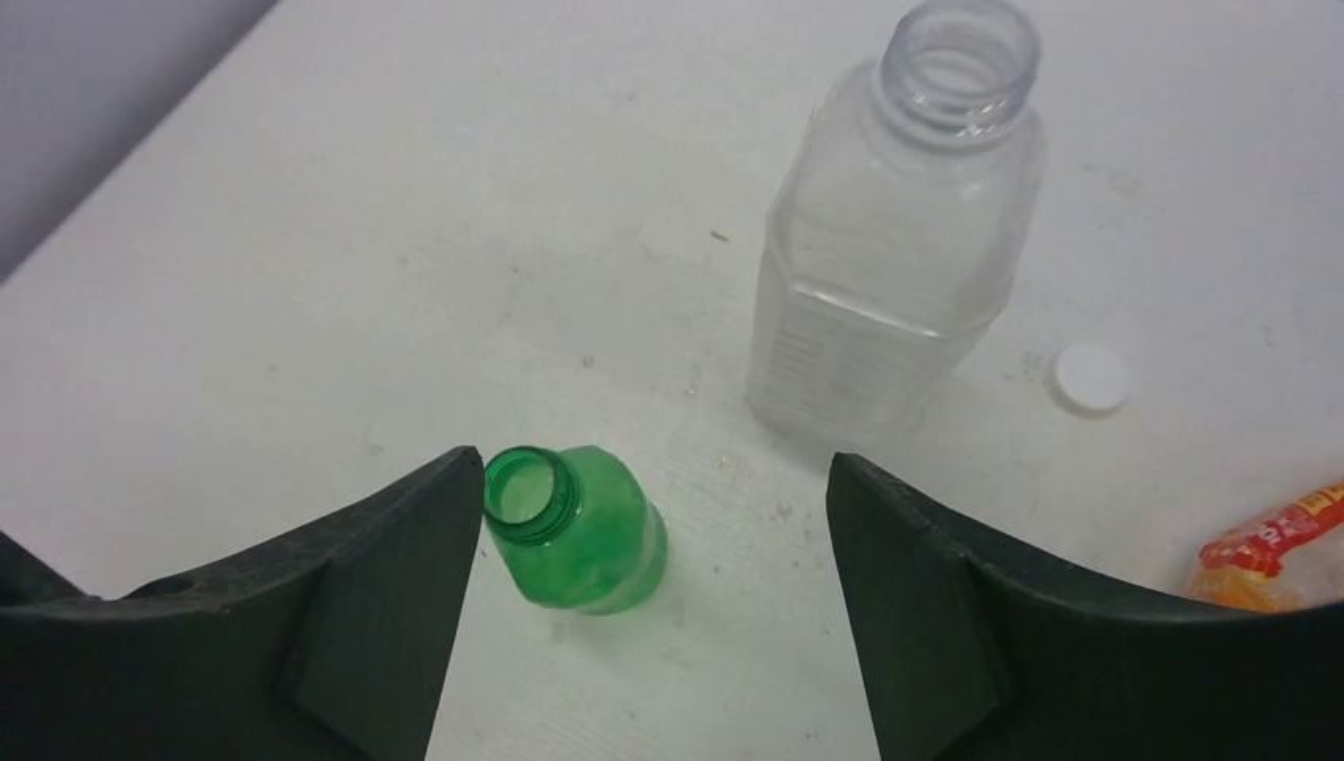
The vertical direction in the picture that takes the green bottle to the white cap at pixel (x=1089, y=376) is up.
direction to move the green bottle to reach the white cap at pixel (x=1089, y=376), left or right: right
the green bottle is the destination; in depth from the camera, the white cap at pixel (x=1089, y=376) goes closer
